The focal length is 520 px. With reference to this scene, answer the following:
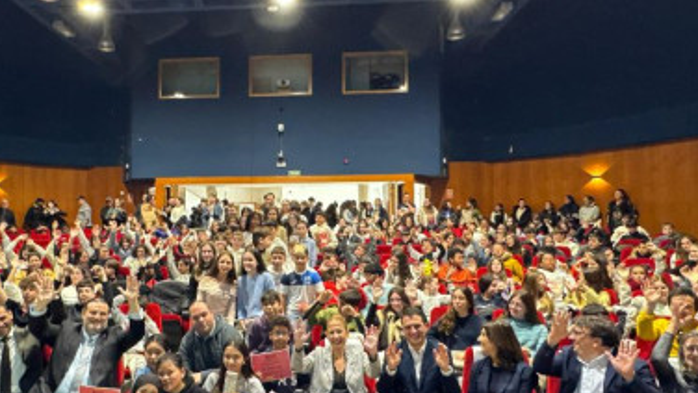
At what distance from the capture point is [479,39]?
14.4 m

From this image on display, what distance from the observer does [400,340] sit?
11.5ft

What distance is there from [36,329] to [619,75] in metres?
13.2

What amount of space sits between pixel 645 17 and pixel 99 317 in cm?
1283

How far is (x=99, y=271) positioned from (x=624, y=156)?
39.5 ft

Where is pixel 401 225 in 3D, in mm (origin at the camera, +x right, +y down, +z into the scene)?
(982, 600, 10838)

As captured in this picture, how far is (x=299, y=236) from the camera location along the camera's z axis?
7426 millimetres

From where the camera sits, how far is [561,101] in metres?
14.3

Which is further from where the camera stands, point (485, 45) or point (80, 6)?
point (485, 45)

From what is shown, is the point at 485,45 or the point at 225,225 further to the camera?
the point at 485,45

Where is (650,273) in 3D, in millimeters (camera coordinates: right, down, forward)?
(3441, 921, 6731)

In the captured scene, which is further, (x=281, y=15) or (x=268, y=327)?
(x=281, y=15)

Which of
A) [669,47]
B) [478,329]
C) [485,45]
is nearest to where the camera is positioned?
[478,329]

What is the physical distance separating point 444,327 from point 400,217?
7.44 metres

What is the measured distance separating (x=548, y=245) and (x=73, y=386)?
24.1ft

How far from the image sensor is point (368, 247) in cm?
836

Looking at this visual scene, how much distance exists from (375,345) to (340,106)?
445 inches

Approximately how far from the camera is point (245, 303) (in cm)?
486

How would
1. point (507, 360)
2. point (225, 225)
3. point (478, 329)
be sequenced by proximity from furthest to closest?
point (225, 225), point (478, 329), point (507, 360)

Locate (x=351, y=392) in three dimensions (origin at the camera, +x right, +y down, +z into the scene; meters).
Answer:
(0.00, 1.27, 3.38)

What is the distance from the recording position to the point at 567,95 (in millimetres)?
14132

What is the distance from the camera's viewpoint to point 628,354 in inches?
121

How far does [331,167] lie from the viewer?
14.0 meters
